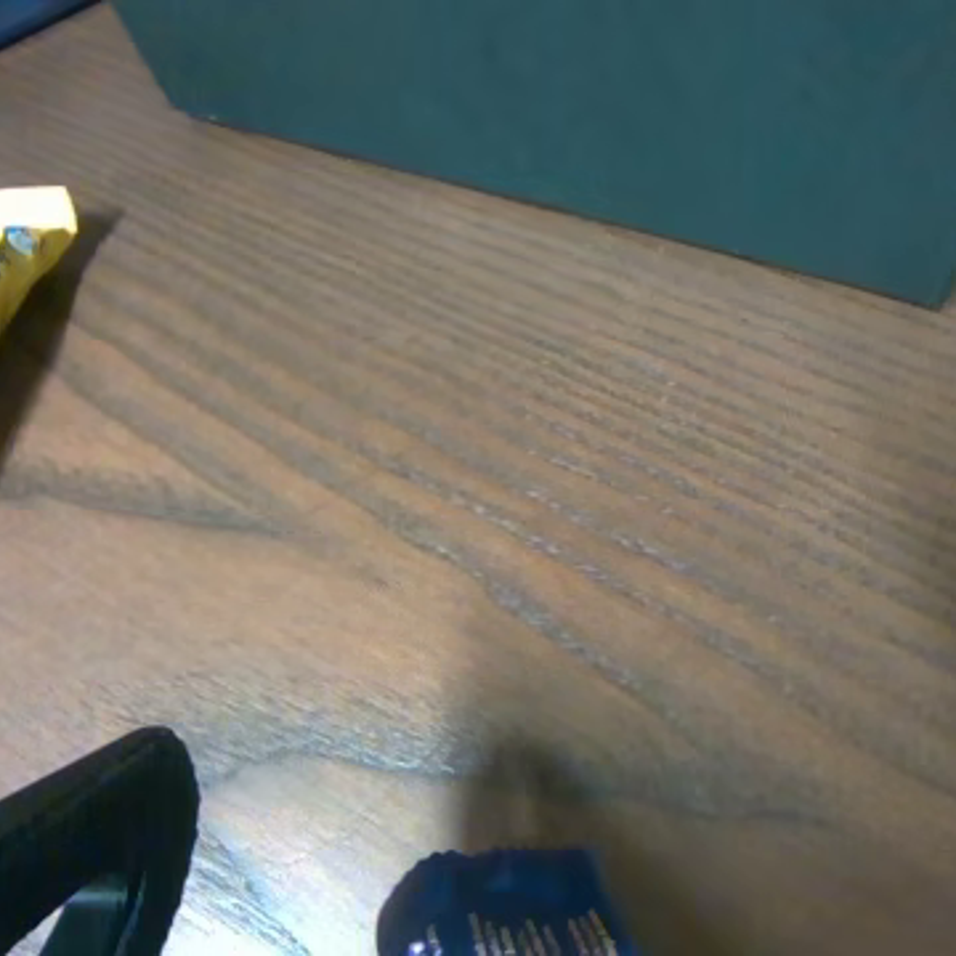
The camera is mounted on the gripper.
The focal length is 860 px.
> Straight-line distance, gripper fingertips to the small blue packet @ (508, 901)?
Distance from the fingertips to the small blue packet @ (508, 901): 0.037 m.
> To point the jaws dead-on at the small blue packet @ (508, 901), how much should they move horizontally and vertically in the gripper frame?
The gripper should go 0.013 m left and 0.032 m down.
